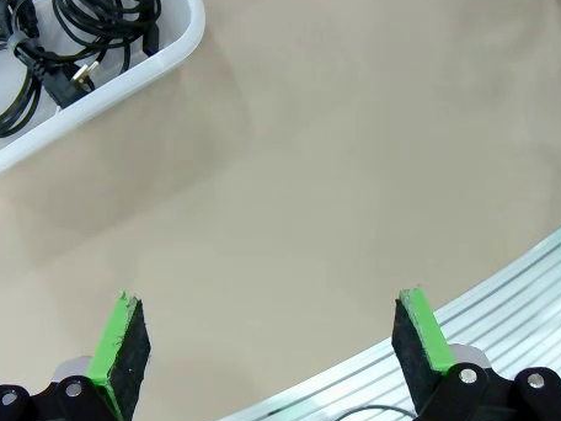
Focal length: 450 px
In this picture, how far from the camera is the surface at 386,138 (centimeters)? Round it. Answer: Estimated at 46 centimeters.
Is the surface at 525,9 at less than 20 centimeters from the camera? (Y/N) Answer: N.
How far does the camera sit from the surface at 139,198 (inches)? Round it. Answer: Around 17 inches.
